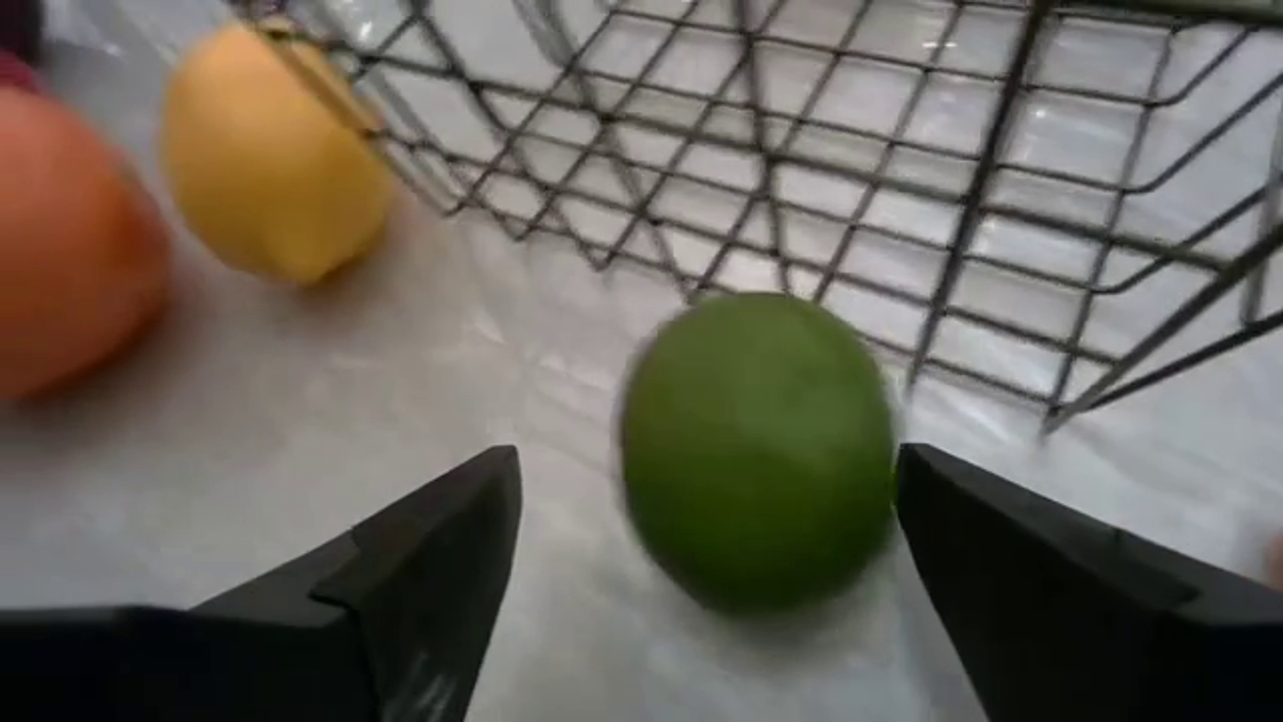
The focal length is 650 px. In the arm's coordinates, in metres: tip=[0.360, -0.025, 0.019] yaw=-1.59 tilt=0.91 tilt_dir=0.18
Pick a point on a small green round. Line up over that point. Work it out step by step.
Small green round: pixel (758, 472)
Spot straight below the gripper: (711, 474)
Error right in the picture ≈ 0.009 m
Error up in the picture ≈ -0.004 m
Picture right, in the arm's axes = (cos(yaw), sin(yaw)) = (cos(-1.59), sin(-1.59)) = (-0.019, -1.000)
Picture up, in the arm's axes = (-sin(yaw), cos(yaw)) = (1.000, -0.019)
Move = error right × picture right + error up × picture up = 0.009 × (-0.019, -1.000) + (-0.004) × (1.000, -0.019) = (-0.004, -0.009) m
Target = tip + move = (0.360, -0.025) + (-0.004, -0.009) = (0.356, -0.034) m
Length of the move = √((-0.004)² + (-0.009)²) = 0.010 m
Lined up before the move (within 0.02 m)? 0.010 < 0.02, so yes
